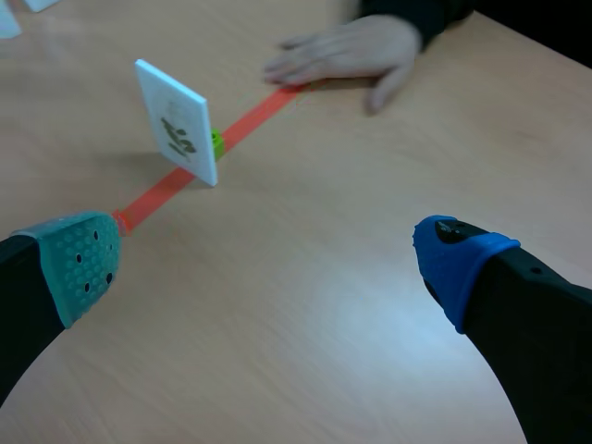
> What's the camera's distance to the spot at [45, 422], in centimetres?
23.3 cm
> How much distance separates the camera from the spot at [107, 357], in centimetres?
25.5 cm
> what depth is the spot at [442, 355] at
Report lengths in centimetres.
27.7 cm
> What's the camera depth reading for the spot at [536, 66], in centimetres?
46.3 cm
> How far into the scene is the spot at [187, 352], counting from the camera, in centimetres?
26.1 cm
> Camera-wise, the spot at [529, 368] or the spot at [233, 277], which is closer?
the spot at [529, 368]
